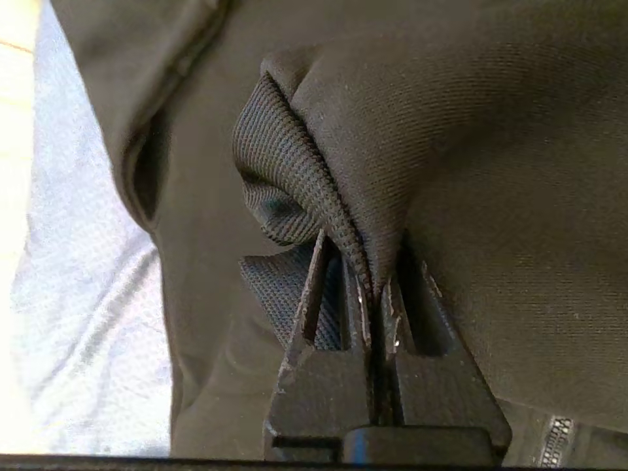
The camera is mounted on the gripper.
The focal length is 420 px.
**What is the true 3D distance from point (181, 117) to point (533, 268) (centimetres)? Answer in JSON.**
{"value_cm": 21.7}

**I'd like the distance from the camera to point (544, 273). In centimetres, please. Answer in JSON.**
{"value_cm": 14.9}

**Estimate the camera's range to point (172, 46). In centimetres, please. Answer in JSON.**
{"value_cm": 25.4}

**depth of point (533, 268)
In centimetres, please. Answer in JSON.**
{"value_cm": 15.1}

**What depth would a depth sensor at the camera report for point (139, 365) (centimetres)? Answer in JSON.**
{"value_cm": 30.4}

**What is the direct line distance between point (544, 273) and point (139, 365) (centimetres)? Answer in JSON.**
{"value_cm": 27.2}

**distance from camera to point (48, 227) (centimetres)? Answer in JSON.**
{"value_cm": 39.3}

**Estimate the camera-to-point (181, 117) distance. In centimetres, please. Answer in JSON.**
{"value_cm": 26.5}

